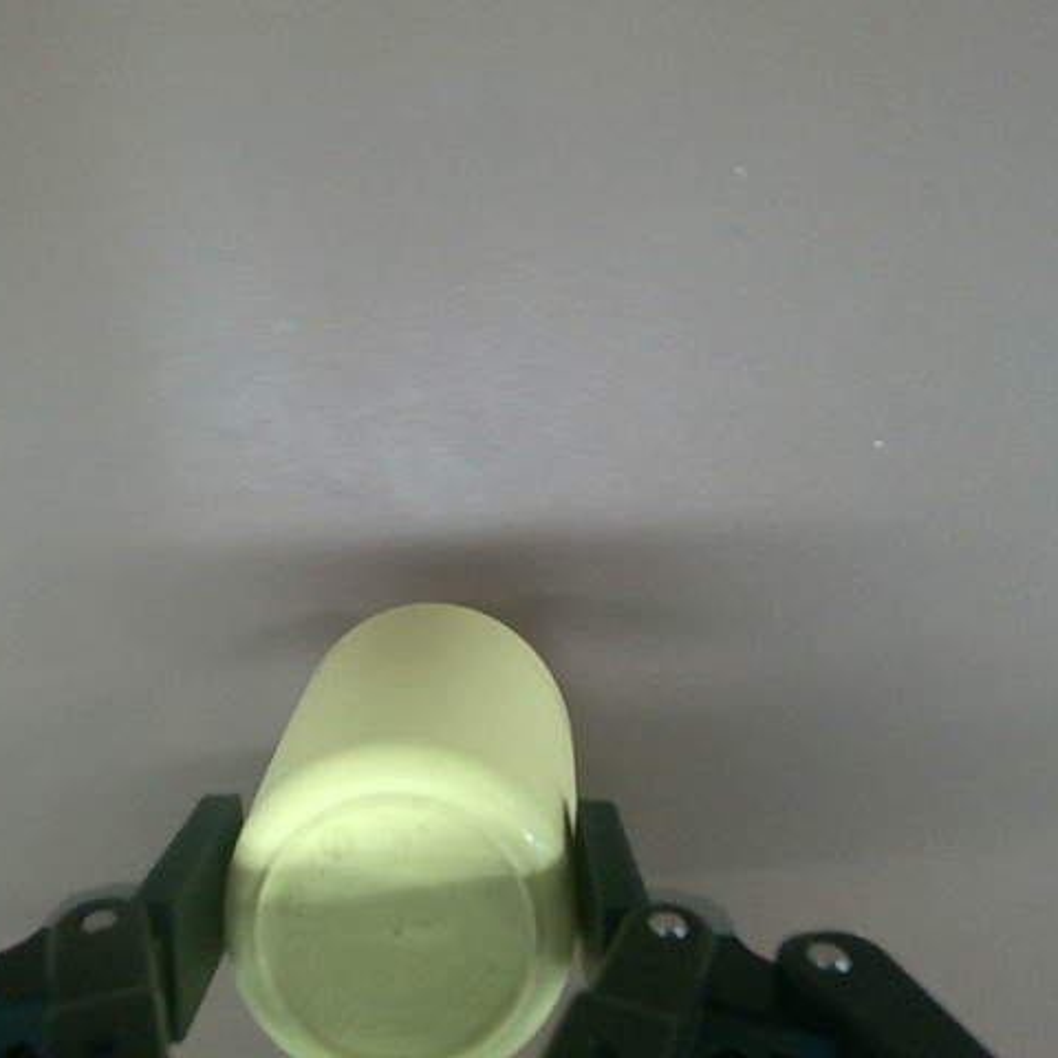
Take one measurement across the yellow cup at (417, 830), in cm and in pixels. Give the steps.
Actual size ≈ 5.1 cm
Edge pixels: (243, 830), (569, 830)
Apparent size = 569 − 243 = 326 px
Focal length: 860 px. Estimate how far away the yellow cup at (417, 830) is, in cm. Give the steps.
Distance from the camera = focal length × actual size ÷ apparent size = 860 × 5.1 ÷ 326 = 13.5 cm
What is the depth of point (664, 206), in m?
0.230
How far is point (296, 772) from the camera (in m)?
0.136
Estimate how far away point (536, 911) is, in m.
0.128
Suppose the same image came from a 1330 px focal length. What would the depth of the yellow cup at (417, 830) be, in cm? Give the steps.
Distance from the camera = focal length × actual size ÷ apparent size = 1330 × 5.1 ÷ 326 = 20.8 cm
